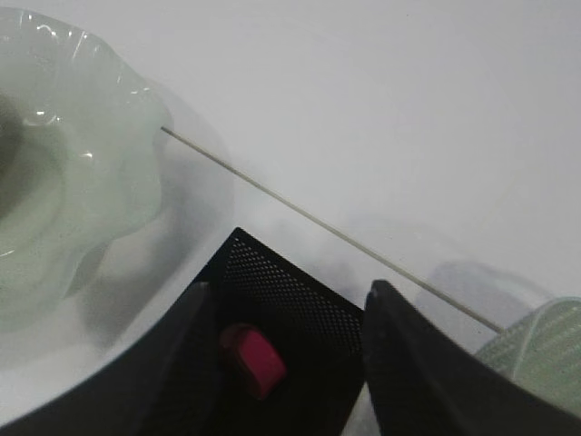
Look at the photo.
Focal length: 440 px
How far sideways must you move the gripper to be aligned with the pen holder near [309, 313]?
1.0cm right
With respect to the gripper, is the red pencil sharpener located on the left or on the right?
Left
In the camera's picture, would you move the gripper up or down to point at the red pencil sharpener?
Down
Project the fingertip-to-pen holder vector onto the approach axis: how long is it?
Around 5.1cm
